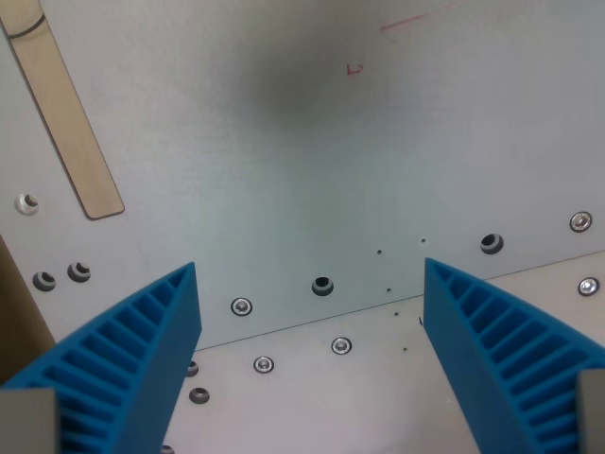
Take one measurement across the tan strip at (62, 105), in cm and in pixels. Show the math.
Real size ≈ 2.4 cm
Edge pixels: (41, 115), (79, 99)
Size in the image = √((79 - 41)² + (115 - 99)²) = 41 px
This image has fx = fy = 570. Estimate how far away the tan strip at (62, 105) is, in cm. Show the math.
Depth = focal length · real size / size in the image = 570 · 2.4 / 41 = 33.4 cm
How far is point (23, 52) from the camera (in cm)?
30.3
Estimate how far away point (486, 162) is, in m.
0.34
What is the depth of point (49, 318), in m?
0.36
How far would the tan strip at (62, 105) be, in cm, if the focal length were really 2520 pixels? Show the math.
Depth = focal length · real size / size in the image = 2520 · 2.4 / 41 = 147.5 cm
